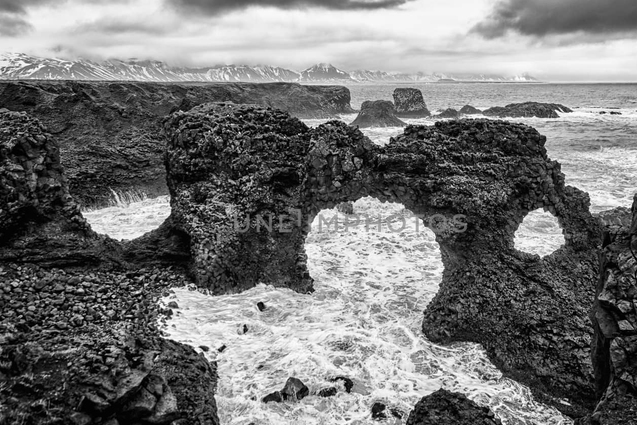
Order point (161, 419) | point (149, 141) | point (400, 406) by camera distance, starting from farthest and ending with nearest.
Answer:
point (149, 141) > point (400, 406) > point (161, 419)

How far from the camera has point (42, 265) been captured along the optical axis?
521 inches

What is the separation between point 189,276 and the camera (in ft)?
49.9

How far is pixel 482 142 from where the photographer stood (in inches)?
556

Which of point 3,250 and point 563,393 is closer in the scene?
point 563,393

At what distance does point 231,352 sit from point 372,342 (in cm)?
417

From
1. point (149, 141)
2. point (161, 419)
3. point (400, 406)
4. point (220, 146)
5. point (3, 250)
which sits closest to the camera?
point (161, 419)

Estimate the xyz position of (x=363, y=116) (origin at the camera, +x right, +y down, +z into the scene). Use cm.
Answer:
(737, -1547, 6615)

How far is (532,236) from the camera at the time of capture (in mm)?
19693

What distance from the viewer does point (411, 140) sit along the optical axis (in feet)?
48.2

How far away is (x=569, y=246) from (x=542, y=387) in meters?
5.02

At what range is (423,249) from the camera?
62.1ft

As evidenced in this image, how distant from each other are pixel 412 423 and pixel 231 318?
701 cm

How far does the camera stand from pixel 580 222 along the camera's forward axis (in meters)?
13.0

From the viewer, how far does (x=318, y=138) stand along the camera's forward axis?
49.7 feet

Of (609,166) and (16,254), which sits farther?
(609,166)

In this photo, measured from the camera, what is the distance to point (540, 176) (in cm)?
1320

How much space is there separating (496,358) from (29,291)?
525 inches

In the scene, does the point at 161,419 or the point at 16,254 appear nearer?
the point at 161,419

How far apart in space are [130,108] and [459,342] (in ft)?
118

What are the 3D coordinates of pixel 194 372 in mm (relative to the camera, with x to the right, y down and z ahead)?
(-3025, 3931, 10271)

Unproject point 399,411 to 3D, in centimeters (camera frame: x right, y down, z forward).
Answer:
(198, 483, 979)

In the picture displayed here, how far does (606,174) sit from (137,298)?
110 feet
